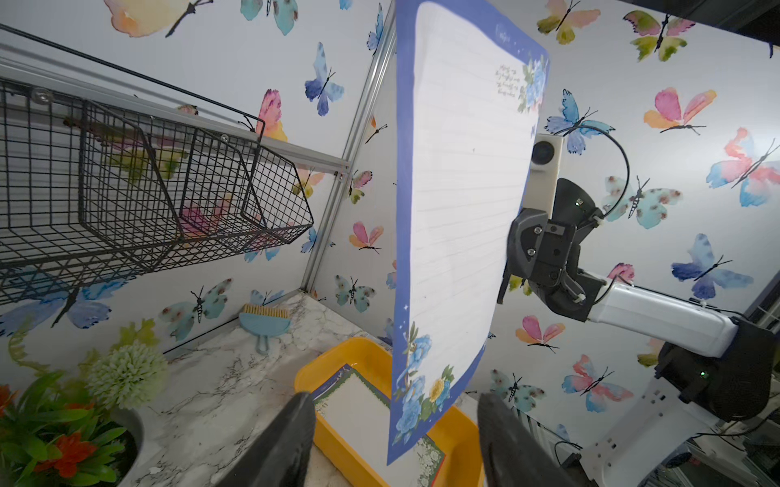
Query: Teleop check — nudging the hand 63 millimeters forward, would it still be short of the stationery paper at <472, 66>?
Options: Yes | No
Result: Yes
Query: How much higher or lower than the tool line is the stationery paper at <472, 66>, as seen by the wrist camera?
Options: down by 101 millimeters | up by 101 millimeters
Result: up by 101 millimeters
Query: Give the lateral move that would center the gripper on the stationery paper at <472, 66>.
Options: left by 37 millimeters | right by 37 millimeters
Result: right by 37 millimeters
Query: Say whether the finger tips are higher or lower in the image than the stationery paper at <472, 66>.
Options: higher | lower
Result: lower
